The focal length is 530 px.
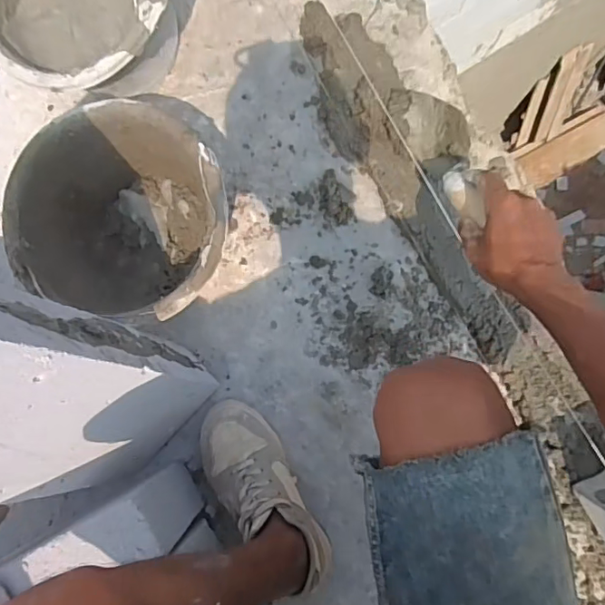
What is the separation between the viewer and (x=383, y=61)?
2.475 ft

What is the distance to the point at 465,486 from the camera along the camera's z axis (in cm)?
39.7

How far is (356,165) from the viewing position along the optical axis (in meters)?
0.752

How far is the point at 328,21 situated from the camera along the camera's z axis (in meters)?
0.754

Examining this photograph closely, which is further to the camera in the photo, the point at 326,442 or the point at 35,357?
the point at 326,442

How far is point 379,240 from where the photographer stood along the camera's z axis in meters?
0.743

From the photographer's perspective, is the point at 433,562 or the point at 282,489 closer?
the point at 433,562

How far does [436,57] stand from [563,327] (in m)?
0.483

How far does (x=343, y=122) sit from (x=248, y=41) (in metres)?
0.189

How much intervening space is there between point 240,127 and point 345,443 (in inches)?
18.46

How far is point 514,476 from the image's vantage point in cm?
40.5

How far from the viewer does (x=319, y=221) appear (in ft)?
2.458

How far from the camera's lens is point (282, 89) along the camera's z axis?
77.4 centimetres

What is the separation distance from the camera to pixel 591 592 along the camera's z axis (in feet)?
2.288

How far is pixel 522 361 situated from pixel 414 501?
1.198ft

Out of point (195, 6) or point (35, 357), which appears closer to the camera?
point (35, 357)

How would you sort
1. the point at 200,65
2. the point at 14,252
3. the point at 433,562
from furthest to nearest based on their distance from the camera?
the point at 200,65 > the point at 14,252 > the point at 433,562

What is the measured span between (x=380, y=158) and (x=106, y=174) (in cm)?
36.7

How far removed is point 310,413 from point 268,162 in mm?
357

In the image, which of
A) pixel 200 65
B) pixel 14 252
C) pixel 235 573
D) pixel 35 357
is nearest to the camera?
pixel 35 357

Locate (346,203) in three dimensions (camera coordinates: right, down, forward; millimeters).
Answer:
(58, -133, 747)

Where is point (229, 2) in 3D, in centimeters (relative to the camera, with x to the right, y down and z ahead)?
(-10.7, -42.8, 79.3)

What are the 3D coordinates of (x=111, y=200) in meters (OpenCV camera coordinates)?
(-0.265, -0.139, 0.721)
